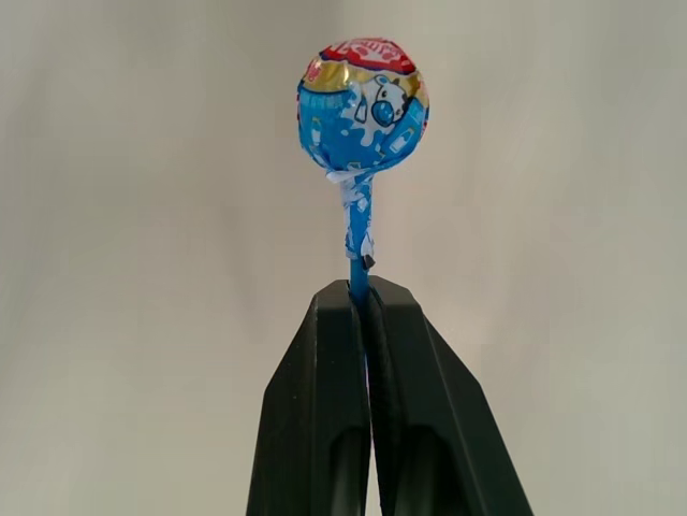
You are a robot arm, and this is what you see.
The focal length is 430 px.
Query: Depth estimate for the blue-wrapped lollipop at (x=363, y=104), please. Use cm.
Result: 8.5
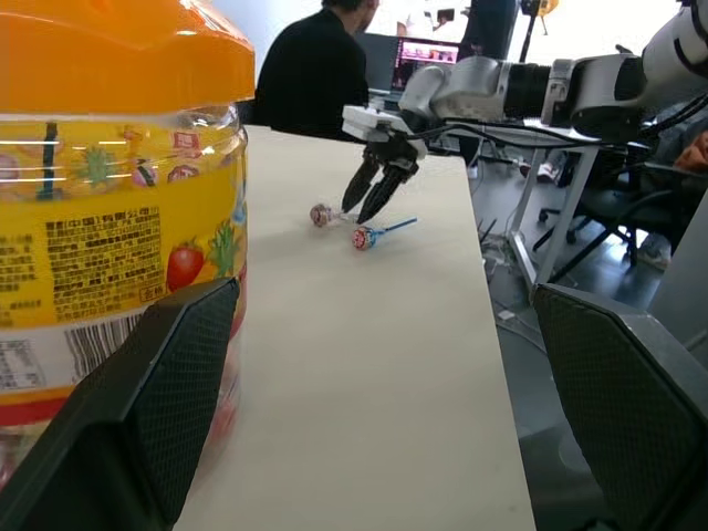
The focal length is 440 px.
Query: Depth estimate for the jar at (x=111, y=221), please. Use cm.
Result: 11.3
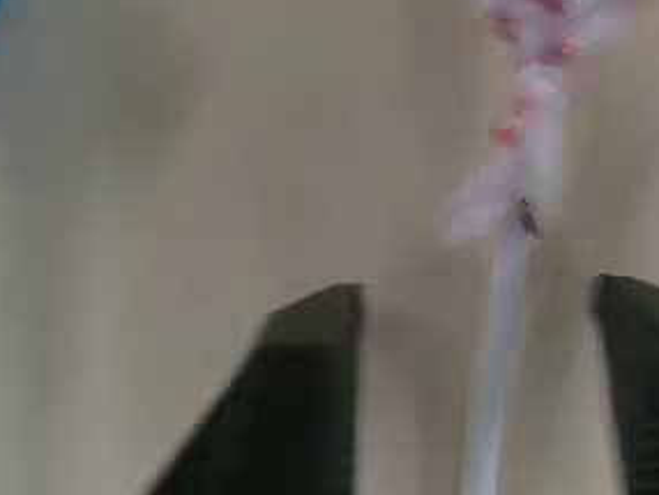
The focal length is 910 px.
Query: Depth estimate for the surface at (x=415, y=344), please. Use cm.
Result: 10.9
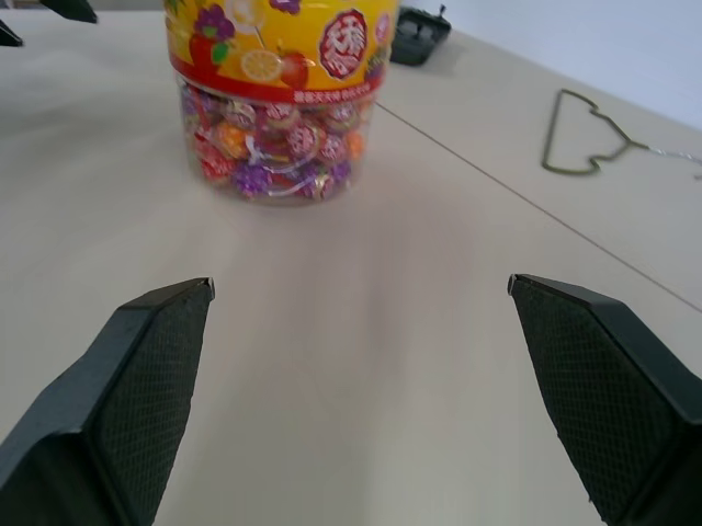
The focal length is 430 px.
Query: Depth estimate for the jar at (x=279, y=99), please. Use cm.
Result: 22.9
